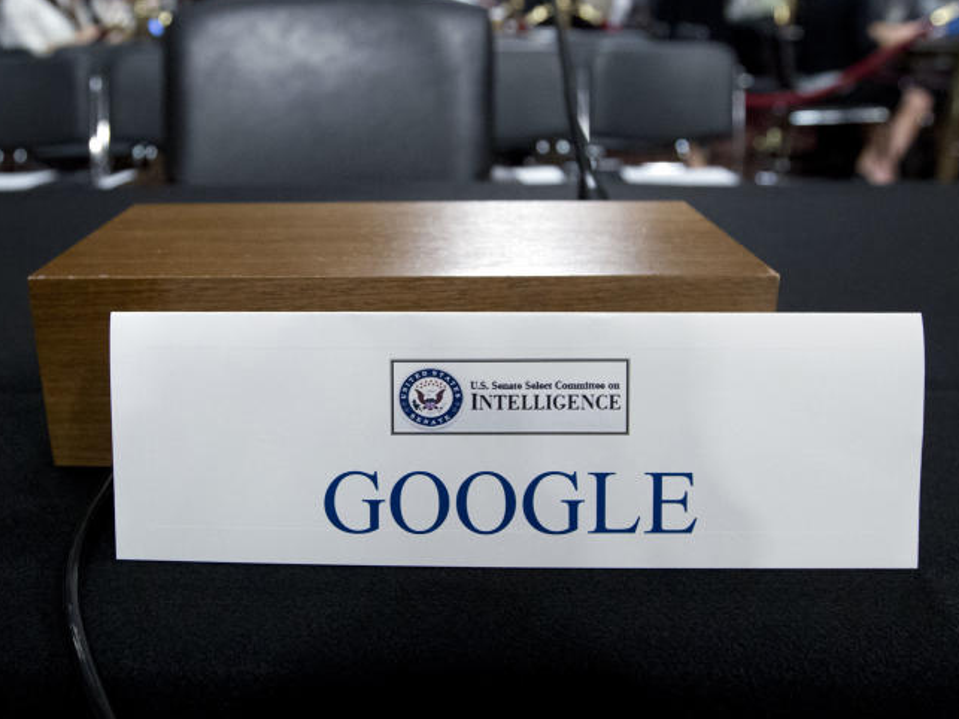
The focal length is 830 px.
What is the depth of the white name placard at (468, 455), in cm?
29.7
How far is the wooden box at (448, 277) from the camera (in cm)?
32.6
